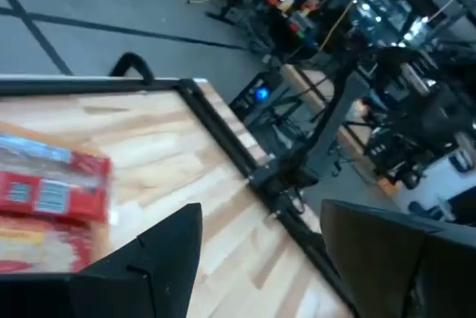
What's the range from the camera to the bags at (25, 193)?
33.4 centimeters
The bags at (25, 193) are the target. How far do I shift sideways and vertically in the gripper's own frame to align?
left 24.8 centimeters / down 9.1 centimeters
